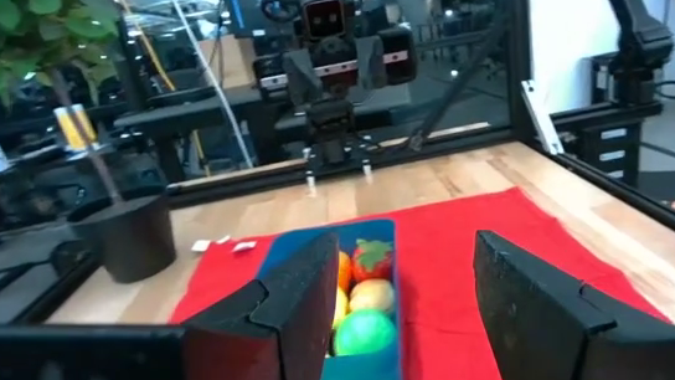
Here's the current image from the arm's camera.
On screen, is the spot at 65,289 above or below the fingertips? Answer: The spot at 65,289 appears below the fingertips in the image.
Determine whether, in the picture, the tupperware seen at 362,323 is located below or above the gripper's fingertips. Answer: In the picture, the tupperware seen at 362,323 is below the gripper's fingertips.
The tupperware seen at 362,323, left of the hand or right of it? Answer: From what I can see, left.
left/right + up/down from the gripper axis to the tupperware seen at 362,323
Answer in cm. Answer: Shift 1.8 cm left and 14.5 cm down.
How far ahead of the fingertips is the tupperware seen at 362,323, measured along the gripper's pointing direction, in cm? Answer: 14.6 cm in the pointing direction.
